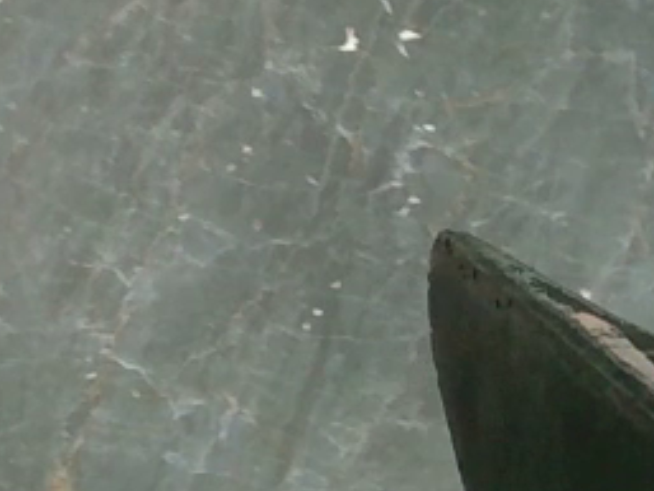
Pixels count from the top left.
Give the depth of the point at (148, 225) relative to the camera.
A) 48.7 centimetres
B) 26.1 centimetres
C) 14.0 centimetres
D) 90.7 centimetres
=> A
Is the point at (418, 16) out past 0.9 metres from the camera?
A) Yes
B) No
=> B
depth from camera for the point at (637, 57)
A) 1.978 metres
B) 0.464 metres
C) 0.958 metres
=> B
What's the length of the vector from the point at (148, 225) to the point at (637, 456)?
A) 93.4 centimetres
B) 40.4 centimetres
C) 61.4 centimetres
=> B
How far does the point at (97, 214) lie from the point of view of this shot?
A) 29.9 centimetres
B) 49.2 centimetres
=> B
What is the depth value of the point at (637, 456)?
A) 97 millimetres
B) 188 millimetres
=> A
